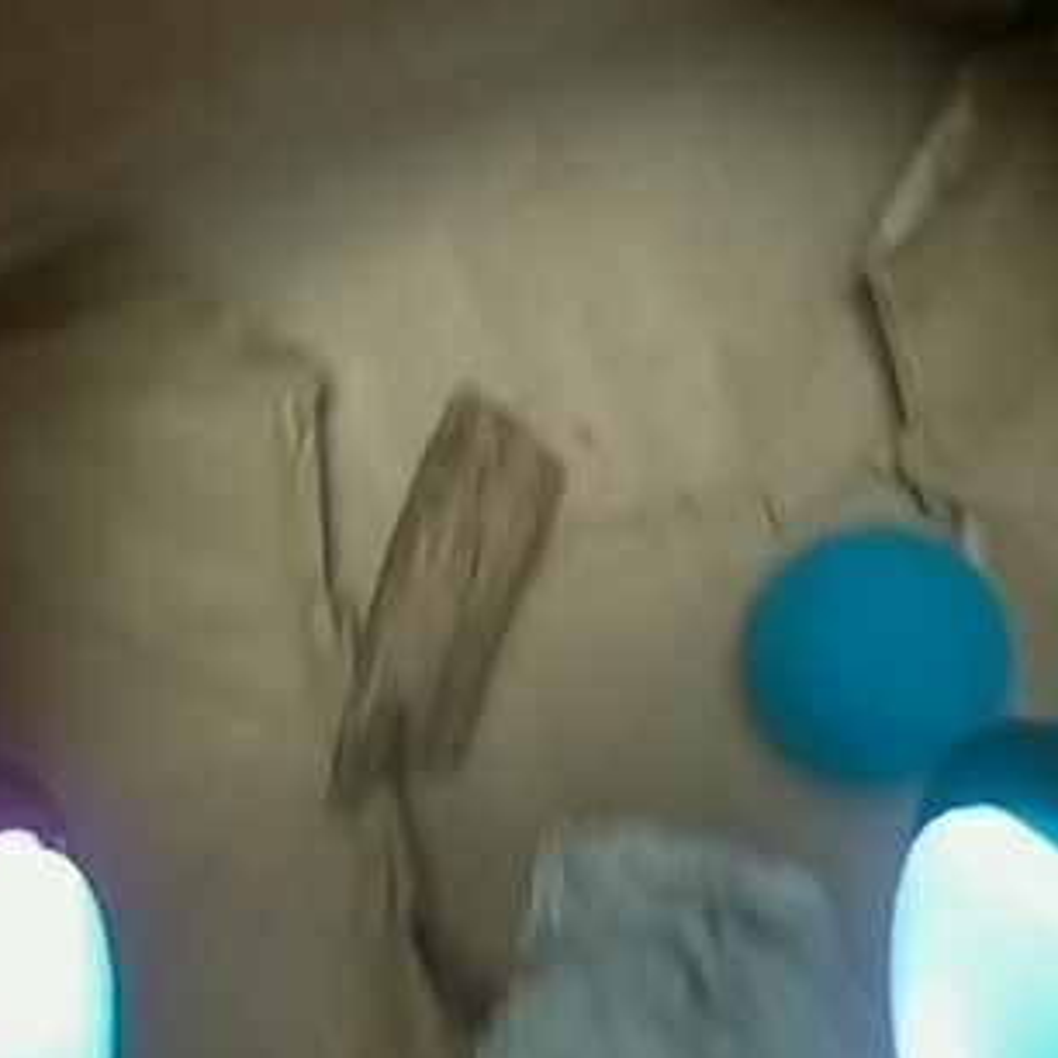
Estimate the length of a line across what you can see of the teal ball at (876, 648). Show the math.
Physical size ≈ 4.2 cm
Edge pixels: (764, 737), (976, 571)
Apparent size = √((976 - 764)² + (737 - 571)²) = 269 px
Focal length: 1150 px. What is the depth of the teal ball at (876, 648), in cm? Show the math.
Distance = focal length × physical size / apparent size = 1150 × 4.2 / 269 = 18.0 cm
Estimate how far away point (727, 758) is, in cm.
19.2
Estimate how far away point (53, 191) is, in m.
0.18
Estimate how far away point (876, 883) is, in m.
0.19
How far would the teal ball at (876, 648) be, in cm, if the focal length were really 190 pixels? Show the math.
Distance = focal length × physical size / apparent size = 190 × 4.2 / 269 = 3.0 cm
